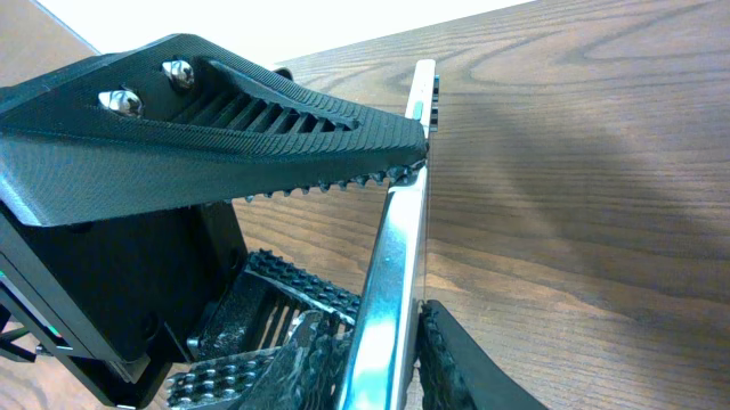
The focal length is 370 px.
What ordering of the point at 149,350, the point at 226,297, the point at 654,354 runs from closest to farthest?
the point at 149,350
the point at 226,297
the point at 654,354

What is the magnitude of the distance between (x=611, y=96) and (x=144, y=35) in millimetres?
788

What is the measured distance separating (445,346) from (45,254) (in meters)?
0.080

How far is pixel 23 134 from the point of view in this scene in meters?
0.056

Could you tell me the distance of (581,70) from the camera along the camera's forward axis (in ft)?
1.107

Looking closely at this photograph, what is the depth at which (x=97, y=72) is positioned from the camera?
7.3 cm

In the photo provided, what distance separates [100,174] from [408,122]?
59mm

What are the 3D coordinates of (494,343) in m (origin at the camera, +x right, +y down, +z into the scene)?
(0.092, 0.097, 0.254)

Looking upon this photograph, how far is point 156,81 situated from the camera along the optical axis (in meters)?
0.083

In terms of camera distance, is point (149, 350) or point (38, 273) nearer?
point (38, 273)

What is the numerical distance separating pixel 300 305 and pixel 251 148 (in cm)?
9.1

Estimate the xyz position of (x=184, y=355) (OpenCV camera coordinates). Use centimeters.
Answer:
(-6.1, 5.2, 12.6)

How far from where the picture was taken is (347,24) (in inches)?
20.80

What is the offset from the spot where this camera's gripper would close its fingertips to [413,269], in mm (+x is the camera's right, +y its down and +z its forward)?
(11, -21, -16)

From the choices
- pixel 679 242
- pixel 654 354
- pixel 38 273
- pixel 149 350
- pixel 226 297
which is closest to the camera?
pixel 38 273

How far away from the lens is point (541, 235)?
0.277 m

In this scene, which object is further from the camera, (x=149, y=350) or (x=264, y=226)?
(x=264, y=226)

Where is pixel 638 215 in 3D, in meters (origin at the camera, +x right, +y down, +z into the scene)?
(0.192, 0.009, 0.254)

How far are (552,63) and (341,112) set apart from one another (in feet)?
1.159

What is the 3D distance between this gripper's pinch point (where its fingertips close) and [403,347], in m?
0.028

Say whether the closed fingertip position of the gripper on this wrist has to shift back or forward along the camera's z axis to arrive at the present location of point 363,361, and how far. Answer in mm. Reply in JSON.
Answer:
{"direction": "back", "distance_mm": 27}

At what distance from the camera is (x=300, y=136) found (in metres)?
0.072

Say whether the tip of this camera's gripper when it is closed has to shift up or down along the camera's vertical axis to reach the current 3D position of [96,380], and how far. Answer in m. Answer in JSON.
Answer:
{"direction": "down", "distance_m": 0.018}

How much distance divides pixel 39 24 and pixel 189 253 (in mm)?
923

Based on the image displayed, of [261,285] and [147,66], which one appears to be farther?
[261,285]

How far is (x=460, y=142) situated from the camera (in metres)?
0.359

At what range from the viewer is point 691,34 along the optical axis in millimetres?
304
